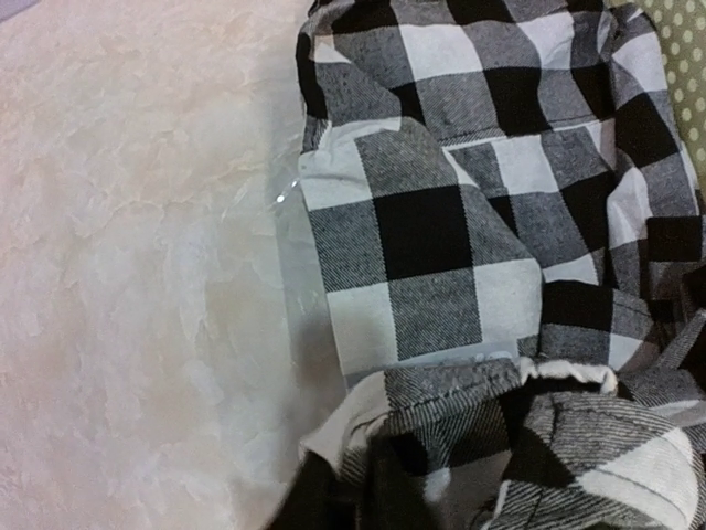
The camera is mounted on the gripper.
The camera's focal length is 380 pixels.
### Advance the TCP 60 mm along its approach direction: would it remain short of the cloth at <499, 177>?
yes

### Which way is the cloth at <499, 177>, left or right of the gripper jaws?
right

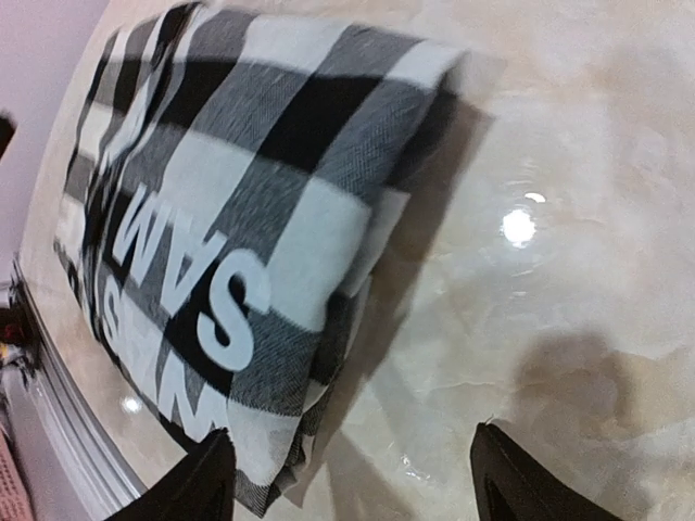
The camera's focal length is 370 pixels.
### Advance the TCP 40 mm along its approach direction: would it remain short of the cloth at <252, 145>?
yes

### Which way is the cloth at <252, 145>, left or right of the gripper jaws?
left

